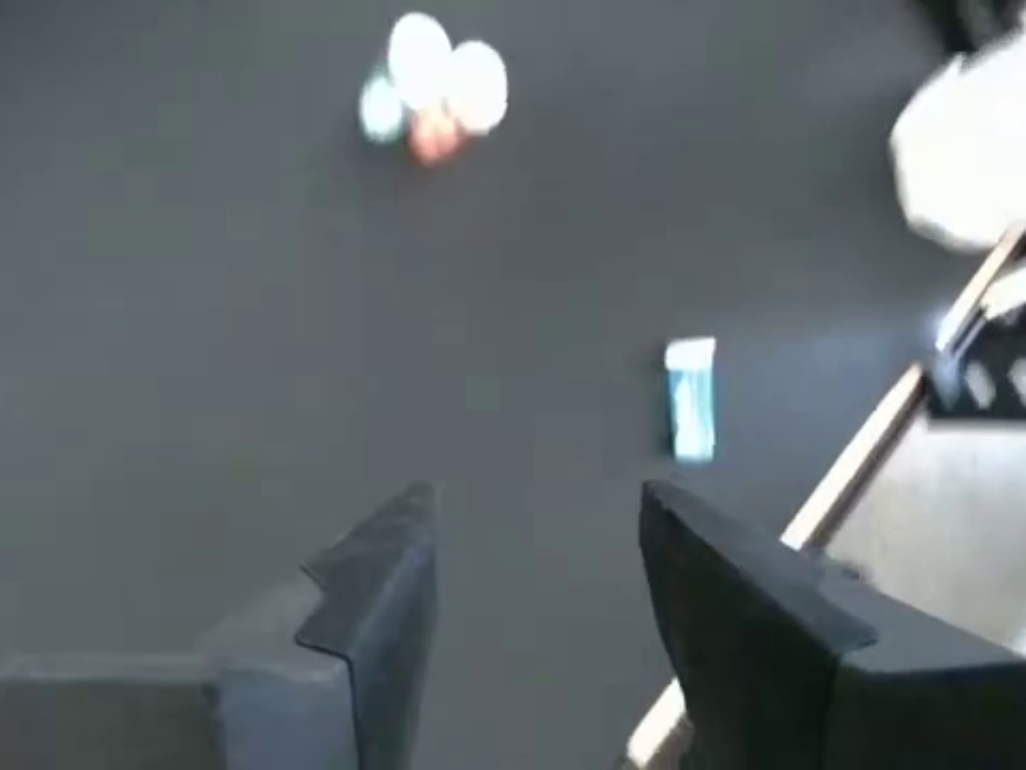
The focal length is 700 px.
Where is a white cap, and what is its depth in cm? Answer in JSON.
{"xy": [477, 78], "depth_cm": 30.3}
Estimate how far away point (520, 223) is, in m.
0.382
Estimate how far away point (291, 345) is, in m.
0.326
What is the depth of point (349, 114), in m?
0.340
